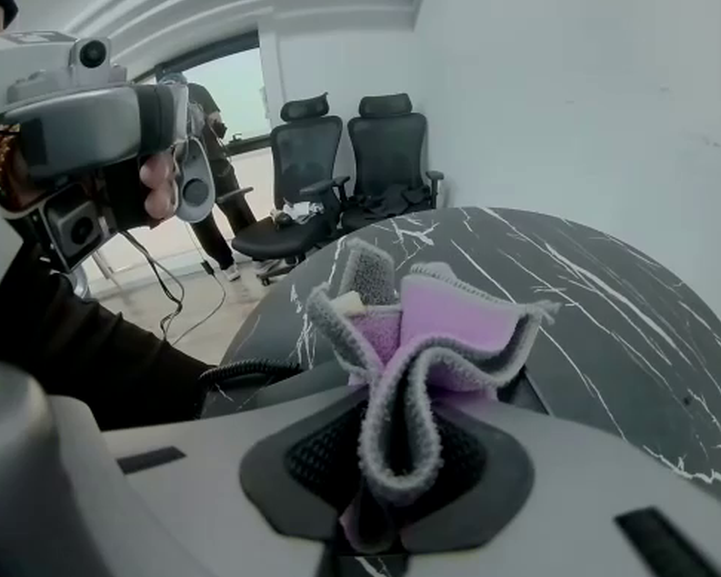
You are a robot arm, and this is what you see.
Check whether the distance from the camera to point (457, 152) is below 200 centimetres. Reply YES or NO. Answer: YES
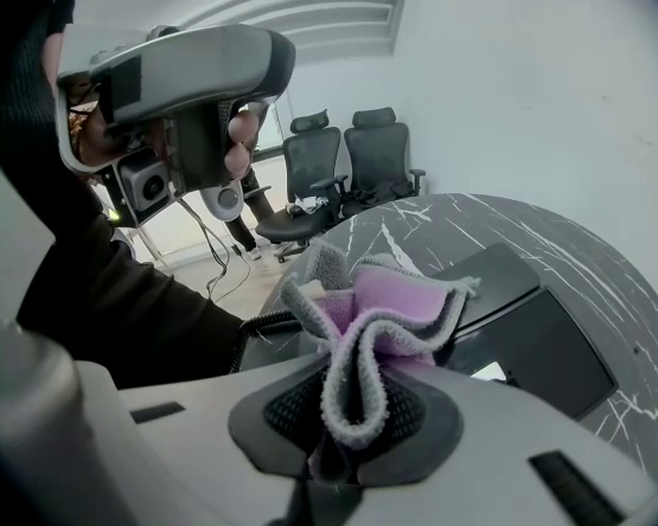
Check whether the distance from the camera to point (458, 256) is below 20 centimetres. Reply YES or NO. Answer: NO
